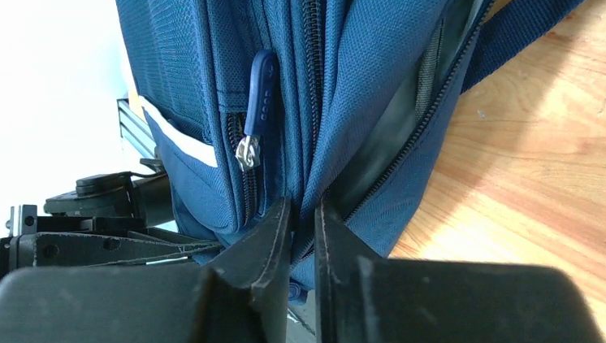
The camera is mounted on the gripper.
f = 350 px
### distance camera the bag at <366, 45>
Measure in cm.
10.3 centimetres

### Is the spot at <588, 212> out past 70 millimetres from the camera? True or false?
true

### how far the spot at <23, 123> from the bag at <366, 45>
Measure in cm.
67.3 centimetres

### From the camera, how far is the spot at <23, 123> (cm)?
56.8 centimetres

